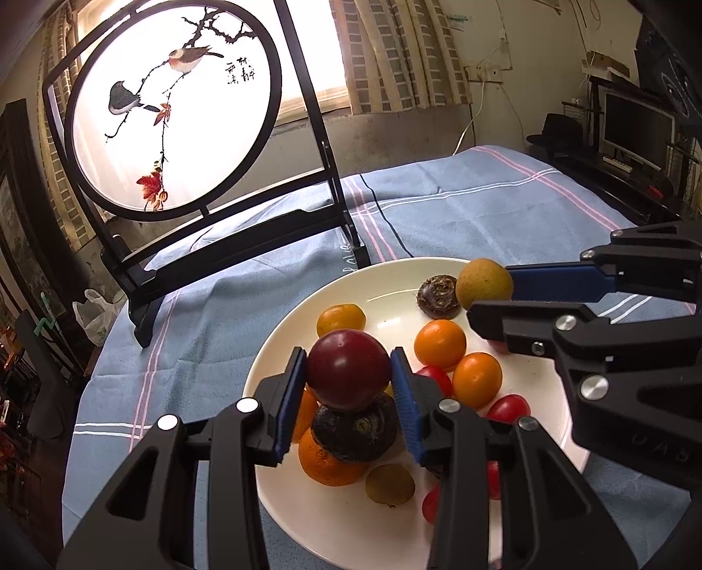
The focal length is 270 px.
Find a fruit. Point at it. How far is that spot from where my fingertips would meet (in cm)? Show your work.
Where the fingertips would meet: at (346, 358), depth: about 13.1 cm
Fruit: at (349, 371), depth: about 10.2 cm
Forward = object depth - fingertip depth = 10.2 - 13.1 = -2.9 cm
Right of the fingertips: about 0.1 cm
Down from the fingertips: about -0.2 cm
Straight-line distance = sqrt(forward^2 + right^2 + down^2) = sqrt((-2.9)^2 + 0.1^2 + (-0.2)^2) = 2.9 cm
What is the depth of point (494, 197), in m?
0.374
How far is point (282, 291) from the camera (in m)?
0.327
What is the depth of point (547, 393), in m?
0.146
